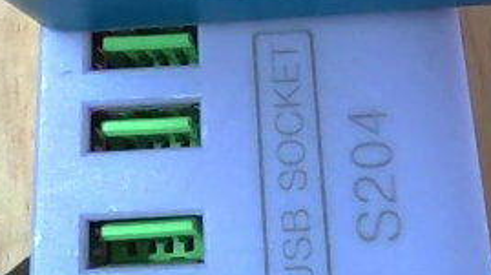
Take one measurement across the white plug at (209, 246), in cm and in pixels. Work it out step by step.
Real size ≈ 4.9 cm
Edge pixels: (33, 246), (490, 246)
Apparent size = 490 - 33 = 457 px
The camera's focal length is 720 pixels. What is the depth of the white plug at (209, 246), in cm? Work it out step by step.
Distance from the camera = focal length · real size / apparent size = 720 · 4.9 / 457 = 7.7 cm
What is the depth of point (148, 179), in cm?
7.7
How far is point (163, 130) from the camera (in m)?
0.08
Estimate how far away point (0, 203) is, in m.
0.11
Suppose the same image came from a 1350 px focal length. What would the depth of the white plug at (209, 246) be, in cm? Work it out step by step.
Distance from the camera = focal length · real size / apparent size = 1350 · 4.9 / 457 = 14.5 cm
